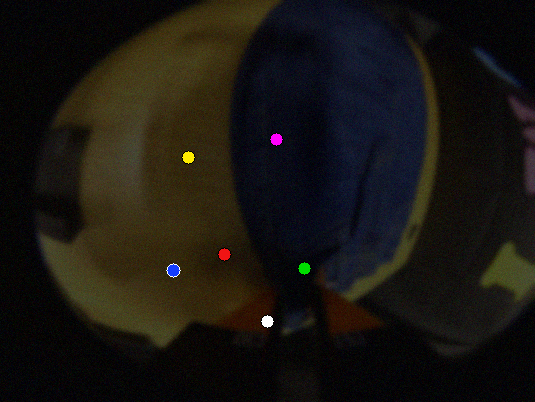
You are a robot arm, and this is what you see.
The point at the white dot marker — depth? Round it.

0.08 m

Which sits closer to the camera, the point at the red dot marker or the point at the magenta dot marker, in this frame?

the point at the magenta dot marker

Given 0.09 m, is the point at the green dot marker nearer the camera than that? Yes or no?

no

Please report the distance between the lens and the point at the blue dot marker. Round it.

0.10 m

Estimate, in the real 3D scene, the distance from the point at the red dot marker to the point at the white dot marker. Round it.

0.06 m

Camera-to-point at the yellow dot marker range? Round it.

0.09 m

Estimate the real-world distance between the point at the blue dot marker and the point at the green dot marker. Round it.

0.09 m

